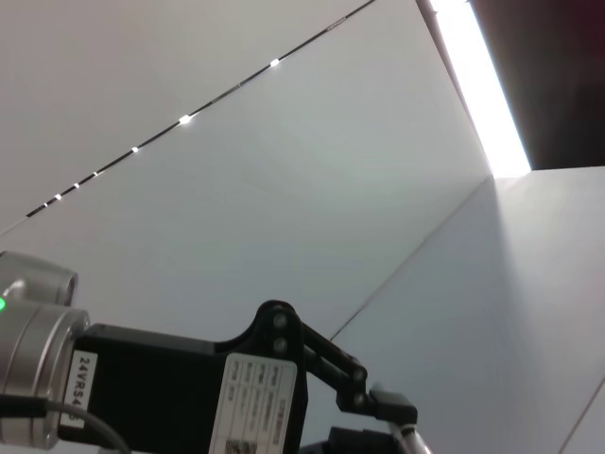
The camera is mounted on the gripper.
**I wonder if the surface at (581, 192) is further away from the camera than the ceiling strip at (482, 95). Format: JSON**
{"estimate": false}

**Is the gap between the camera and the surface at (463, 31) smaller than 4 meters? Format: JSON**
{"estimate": true}

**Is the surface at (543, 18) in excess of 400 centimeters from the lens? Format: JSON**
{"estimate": false}

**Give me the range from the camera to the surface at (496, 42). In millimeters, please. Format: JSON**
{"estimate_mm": 2267}

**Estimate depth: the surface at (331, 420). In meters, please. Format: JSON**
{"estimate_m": 0.728}

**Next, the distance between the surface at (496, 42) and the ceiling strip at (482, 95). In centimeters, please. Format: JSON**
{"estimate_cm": 23.6}

